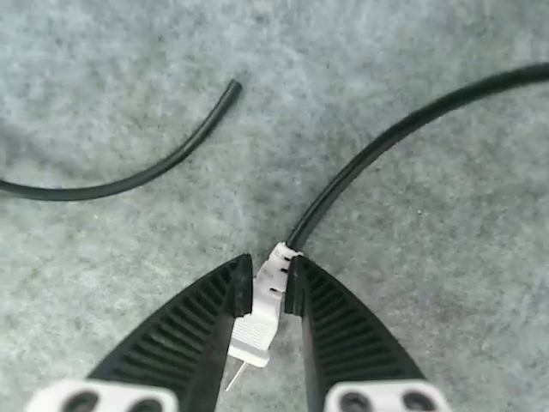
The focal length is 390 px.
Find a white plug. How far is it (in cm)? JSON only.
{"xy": [254, 330], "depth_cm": 12.6}
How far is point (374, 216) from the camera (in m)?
0.12
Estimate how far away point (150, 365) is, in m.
0.08
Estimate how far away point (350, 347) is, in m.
0.09
